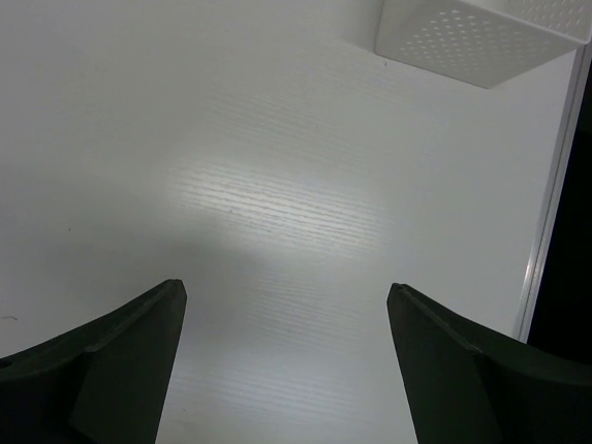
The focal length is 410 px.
Check if the spot at pixel <410, 362> is closer to camera than the spot at pixel <235, 336>. Write 1 for yes and 0 for no.
1
The spot at pixel <104, 324> or the spot at pixel <284, 384>: which one is nearer the camera?
the spot at pixel <104, 324>
At what distance from the camera does the spot at pixel <429, 119> appear?
366 mm
depth of the spot at pixel <68, 350>
82 mm
Can you measure the spot at pixel <104, 324> to the spot at pixel <131, 36>?
284 mm
Guess how far the spot at pixel <131, 36> is from the lens.
313 mm
